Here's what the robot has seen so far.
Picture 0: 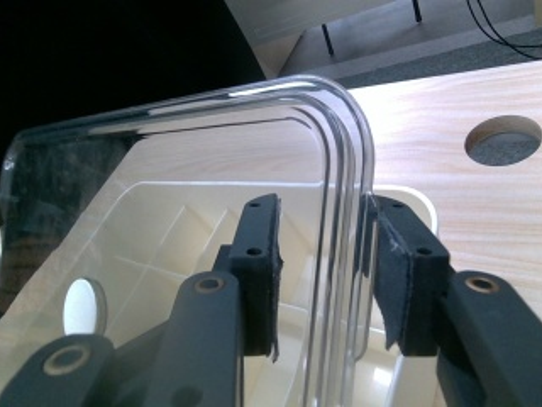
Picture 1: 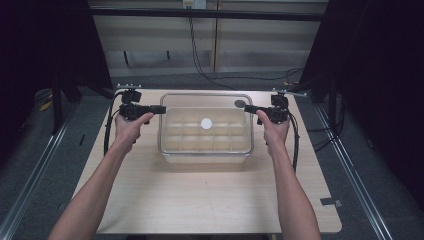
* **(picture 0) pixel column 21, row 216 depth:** 280 millimeters
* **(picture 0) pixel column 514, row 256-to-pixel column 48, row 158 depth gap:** 61 millimeters
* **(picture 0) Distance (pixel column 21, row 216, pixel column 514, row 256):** 335 millimeters
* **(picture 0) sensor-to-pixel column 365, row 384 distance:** 210 millimeters
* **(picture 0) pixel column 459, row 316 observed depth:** 61 millimeters
